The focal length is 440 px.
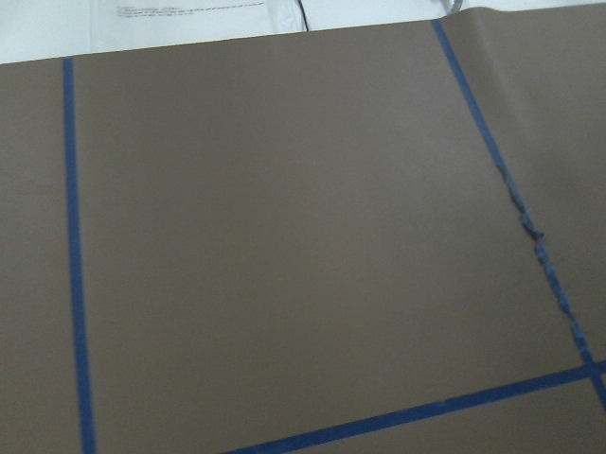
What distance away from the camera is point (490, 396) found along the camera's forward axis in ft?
1.112

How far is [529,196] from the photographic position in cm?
41.6

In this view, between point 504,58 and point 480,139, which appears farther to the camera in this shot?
point 504,58

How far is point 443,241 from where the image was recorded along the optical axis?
393mm

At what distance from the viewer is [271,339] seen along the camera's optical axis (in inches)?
13.75

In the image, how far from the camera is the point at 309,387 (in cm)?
33.6

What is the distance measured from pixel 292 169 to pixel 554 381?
28.1 centimetres

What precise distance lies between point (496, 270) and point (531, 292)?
3.4cm

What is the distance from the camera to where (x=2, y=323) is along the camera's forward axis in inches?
13.40

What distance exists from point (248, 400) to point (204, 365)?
4.3 centimetres

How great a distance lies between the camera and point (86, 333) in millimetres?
340

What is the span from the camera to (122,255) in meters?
0.369

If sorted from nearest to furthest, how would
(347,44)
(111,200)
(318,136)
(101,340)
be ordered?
(101,340) → (111,200) → (318,136) → (347,44)

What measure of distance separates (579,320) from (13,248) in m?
0.476

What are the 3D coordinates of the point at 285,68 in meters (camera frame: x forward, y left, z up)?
(0.456, 0.019, 0.167)

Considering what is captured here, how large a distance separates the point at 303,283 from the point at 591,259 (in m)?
0.259

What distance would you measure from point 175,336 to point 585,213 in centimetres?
38.3

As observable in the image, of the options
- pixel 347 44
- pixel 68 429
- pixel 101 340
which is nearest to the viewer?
pixel 68 429

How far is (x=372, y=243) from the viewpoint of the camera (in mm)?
388

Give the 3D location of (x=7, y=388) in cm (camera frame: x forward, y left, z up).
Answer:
(32.2, 21.8, -11.7)

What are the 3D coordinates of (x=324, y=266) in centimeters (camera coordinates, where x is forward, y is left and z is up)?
(37.7, -1.8, -3.1)

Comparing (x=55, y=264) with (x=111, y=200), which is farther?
(x=111, y=200)

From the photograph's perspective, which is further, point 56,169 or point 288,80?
point 288,80
